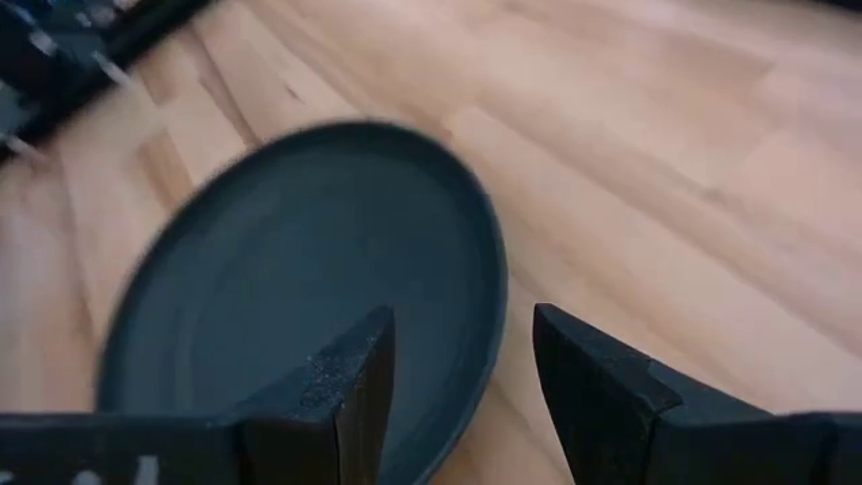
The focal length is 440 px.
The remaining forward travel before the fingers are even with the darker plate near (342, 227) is 11.7 centimetres.
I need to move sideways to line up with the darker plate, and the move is 5.4 centimetres to the left.
